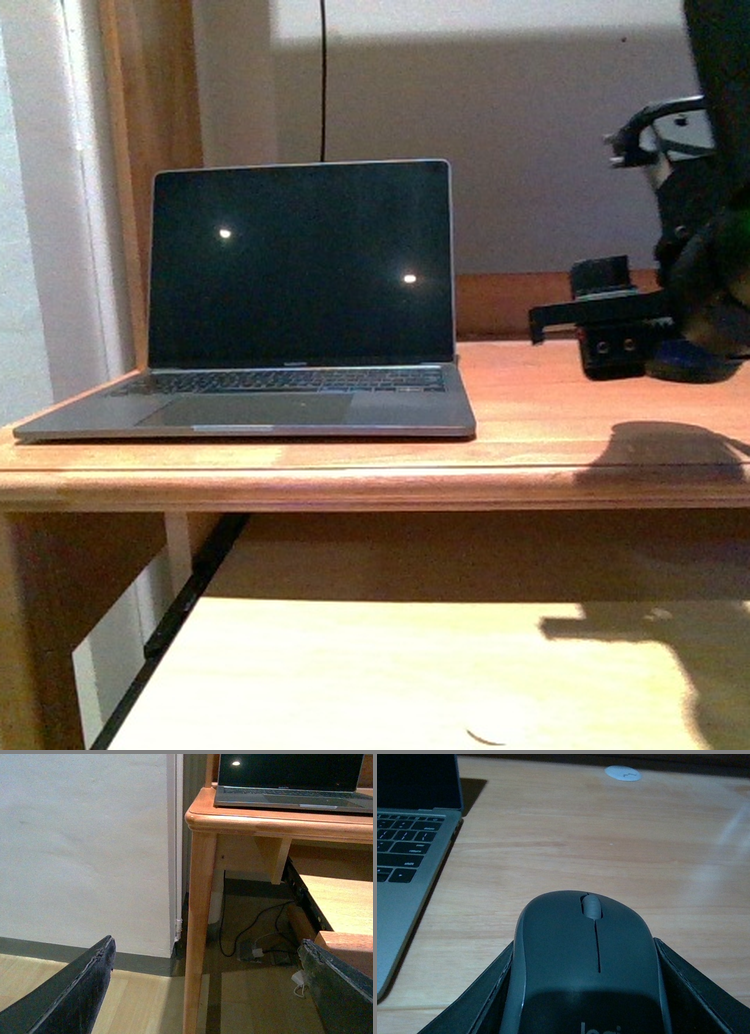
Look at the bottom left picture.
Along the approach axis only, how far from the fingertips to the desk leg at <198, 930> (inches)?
Looks like 11.1 inches.
